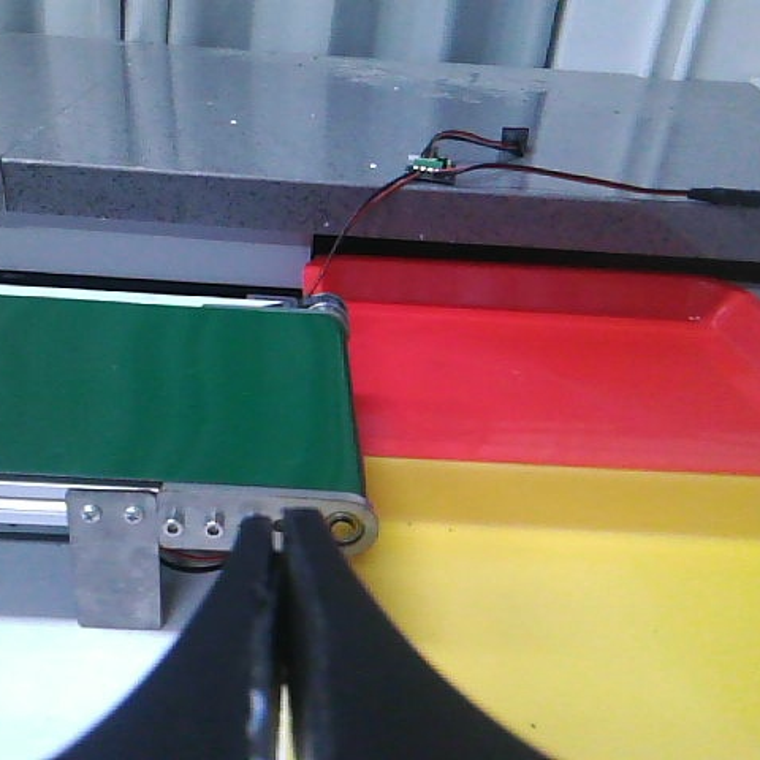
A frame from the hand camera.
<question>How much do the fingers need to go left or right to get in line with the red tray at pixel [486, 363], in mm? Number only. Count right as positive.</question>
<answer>135</answer>
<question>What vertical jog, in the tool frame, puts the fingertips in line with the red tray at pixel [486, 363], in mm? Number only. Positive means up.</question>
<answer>-112</answer>
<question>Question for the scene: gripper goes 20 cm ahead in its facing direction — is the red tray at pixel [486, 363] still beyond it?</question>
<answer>Yes.</answer>
